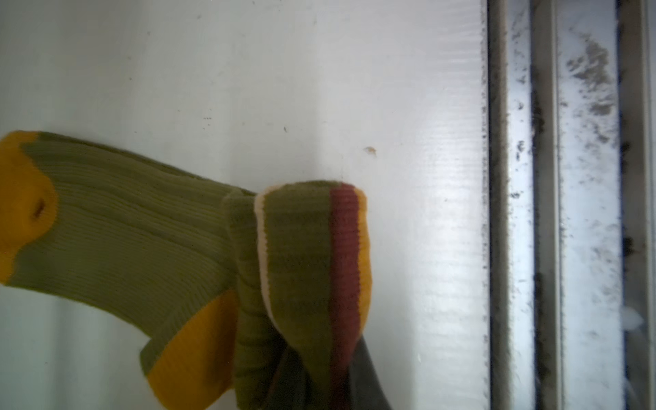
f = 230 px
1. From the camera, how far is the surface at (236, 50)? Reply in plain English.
The surface at (236, 50) appears at a camera distance of 12.2 cm.
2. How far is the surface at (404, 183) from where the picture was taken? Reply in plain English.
The surface at (404, 183) appears at a camera distance of 10.4 cm.
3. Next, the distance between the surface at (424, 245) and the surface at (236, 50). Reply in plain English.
Taking depth into account, the surface at (424, 245) and the surface at (236, 50) are 13.3 cm apart.
